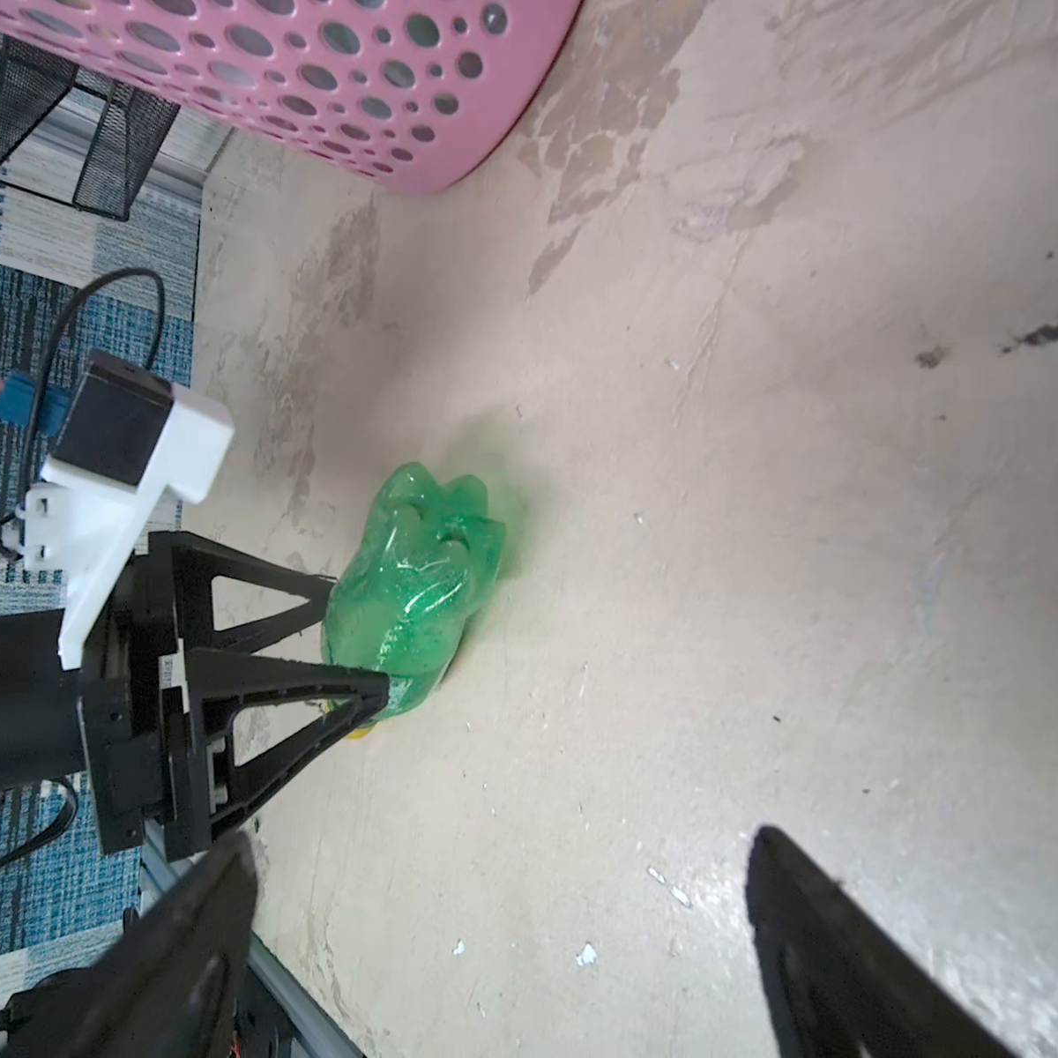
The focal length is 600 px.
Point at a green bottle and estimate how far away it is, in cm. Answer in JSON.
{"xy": [417, 582], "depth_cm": 22.5}
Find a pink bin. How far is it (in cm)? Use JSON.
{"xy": [394, 85], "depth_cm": 24.6}
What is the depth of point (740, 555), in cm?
18.9
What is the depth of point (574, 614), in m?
0.238
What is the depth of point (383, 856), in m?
0.324
